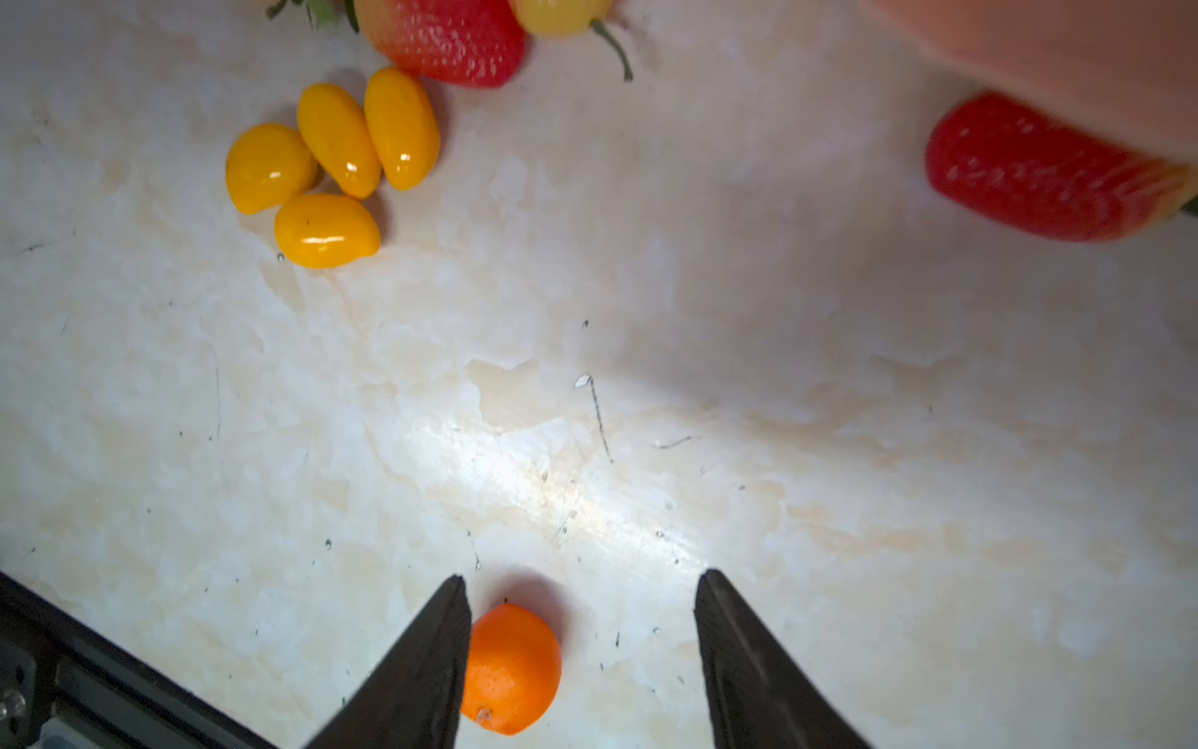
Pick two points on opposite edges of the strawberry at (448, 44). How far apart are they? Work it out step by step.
Actual span ≈ 5.2 cm
Edges: (372, 44), (525, 44)
Apparent span = 525 - 372 = 153 px
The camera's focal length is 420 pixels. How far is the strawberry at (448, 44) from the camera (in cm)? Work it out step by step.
Depth = focal length × actual span / apparent span = 420 × 5.2 / 153 = 14.3 cm
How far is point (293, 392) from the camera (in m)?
0.193
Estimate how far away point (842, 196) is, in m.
0.145
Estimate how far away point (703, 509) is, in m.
0.165
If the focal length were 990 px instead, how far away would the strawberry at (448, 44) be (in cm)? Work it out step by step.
Depth = focal length × actual span / apparent span = 990 × 5.2 / 153 = 33.6 cm
